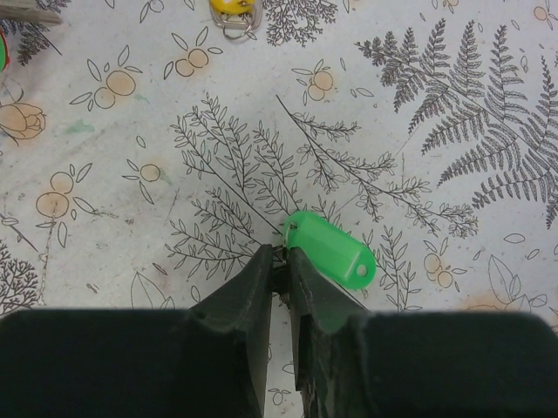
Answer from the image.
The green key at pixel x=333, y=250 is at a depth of 0.15 metres.
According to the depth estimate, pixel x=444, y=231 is 0.17 metres from the camera.
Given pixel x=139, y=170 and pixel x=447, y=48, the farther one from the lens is pixel x=447, y=48.
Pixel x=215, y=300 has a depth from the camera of 0.09 metres.
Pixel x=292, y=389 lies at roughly 0.15 metres from the camera.
